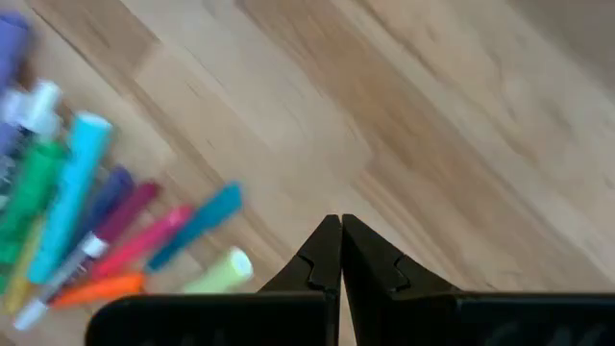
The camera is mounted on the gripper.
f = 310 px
Prompt: Fingertips to the pale yellow marker @ (20,287): how far (mm)? Digits only.
Response: 254

Prompt: sideways move needed to align with the pink marker @ (150,239) (mm)?
Response: left by 114

Prompt: Based on the wrist camera, what up or down move of the end effector aligns it with the pink marker @ (150,239) (mm)?
Response: down by 53

Prompt: Along the gripper's pointing direction, how far is the fingertip plane from the pink marker @ (150,239) (mm)? Digits only.
Response: 74

